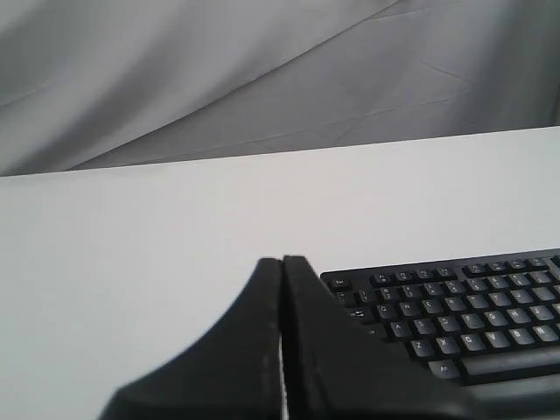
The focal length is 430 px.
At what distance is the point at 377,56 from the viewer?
98.9cm

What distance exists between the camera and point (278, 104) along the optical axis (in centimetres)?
99.9

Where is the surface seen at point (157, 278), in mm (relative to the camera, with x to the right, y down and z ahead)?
(-117, 86, 421)

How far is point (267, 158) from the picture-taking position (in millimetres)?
629

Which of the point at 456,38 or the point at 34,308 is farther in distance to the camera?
the point at 456,38

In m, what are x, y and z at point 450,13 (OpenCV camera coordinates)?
(0.378, -0.390, 0.958)

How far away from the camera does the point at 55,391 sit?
32.1 cm

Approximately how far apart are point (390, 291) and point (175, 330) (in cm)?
18.3

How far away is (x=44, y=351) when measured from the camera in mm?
351

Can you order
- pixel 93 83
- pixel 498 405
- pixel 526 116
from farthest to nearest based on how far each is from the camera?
1. pixel 526 116
2. pixel 93 83
3. pixel 498 405

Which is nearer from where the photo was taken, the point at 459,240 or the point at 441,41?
the point at 459,240

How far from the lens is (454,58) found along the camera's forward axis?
100.7 cm

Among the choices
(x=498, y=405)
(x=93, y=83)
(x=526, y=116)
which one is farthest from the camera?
(x=526, y=116)

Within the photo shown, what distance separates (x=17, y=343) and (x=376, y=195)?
39.7 centimetres

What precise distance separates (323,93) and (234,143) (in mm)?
240

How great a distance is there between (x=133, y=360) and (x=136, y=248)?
0.481ft

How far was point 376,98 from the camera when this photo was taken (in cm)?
104.1

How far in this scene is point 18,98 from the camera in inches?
33.41

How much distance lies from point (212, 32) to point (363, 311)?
70.9 cm

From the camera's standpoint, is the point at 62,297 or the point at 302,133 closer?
the point at 62,297

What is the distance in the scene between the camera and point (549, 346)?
0.32 m

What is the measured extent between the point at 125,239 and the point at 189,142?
1.801 ft

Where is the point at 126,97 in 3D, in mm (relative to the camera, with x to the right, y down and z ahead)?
(-319, -195, 908)
